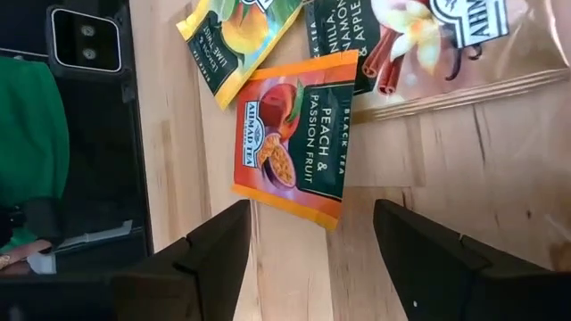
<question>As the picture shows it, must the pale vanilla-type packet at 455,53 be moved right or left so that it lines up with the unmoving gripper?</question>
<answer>left</answer>
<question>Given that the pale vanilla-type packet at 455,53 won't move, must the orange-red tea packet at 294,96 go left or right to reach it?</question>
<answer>right</answer>
